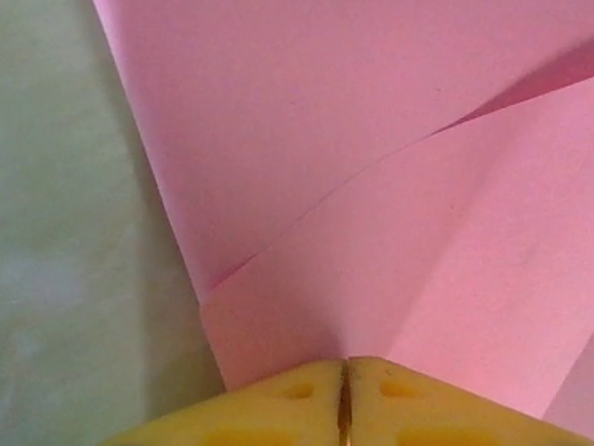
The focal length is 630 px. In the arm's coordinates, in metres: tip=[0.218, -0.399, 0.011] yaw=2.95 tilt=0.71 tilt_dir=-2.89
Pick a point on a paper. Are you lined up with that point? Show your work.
Paper: pixel (438, 24)
Going straight down, the gripper lands at: (344, 348)
Offset right in the picture ≈ 0.012 m
Offset up in the picture ≈ 0.048 m
Picture right, in the arm's axes = (cos(yaw), sin(yaw)) = (cos(2.95), sin(2.95)) = (-0.982, 0.190)
Picture up, in the arm's axes = (-sin(yaw), cos(yaw)) = (-0.190, -0.982)
Move = offset right · picture right + offset up · picture up = 0.012 · (-0.982, 0.190) + 0.048 · (-0.190, -0.982) = (-0.021, -0.045) m
Goal = tip + move = (0.218, -0.399) + (-0.021, -0.045) = (0.197, -0.444) m
Distance to move = √((-0.021)² + (-0.045)²) = 0.050 m
Lined up (within 0.02 m)? 0.050 ≥ 0.02, so no
